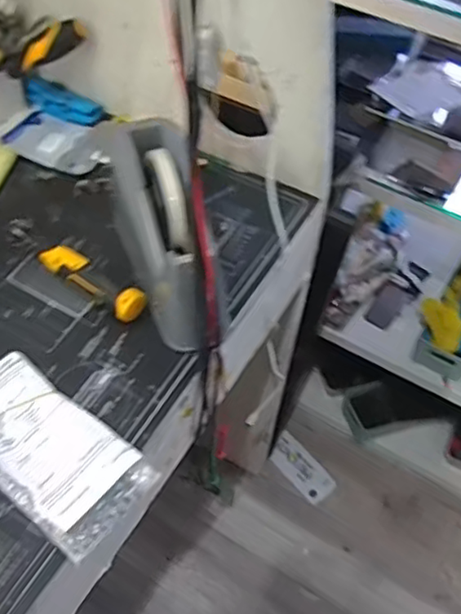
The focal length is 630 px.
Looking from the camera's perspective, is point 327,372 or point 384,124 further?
point 327,372

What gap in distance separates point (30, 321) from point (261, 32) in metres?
0.339

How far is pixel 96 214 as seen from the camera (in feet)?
2.172

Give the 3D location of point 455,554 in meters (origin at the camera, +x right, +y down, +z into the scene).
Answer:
(0.436, 0.484, 1.223)

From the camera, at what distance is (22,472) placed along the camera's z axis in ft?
1.528

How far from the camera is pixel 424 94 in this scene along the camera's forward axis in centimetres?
107.0

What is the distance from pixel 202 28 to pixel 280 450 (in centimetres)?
92.7

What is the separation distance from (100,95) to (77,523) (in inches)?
19.75

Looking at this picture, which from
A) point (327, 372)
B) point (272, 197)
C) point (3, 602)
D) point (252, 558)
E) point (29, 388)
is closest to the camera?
point (3, 602)

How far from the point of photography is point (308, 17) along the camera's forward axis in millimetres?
569

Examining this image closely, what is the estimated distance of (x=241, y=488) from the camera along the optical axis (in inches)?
49.49

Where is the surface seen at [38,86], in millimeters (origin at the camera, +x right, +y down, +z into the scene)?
(-231, -263, 762)

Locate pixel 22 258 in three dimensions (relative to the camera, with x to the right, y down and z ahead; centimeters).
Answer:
(-20.7, -4.8, 61.6)

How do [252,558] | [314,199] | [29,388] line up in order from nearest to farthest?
1. [29,388]
2. [314,199]
3. [252,558]

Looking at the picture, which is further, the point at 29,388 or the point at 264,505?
the point at 264,505

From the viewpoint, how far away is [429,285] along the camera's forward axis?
4.069ft

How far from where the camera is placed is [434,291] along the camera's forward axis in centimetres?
123.3

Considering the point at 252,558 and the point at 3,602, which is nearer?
the point at 3,602

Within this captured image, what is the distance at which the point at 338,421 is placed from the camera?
1.368 meters

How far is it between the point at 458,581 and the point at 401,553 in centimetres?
11.3

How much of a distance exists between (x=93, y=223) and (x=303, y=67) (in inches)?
9.91

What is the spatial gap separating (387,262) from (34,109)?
2.228 feet

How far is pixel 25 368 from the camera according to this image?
1.726ft
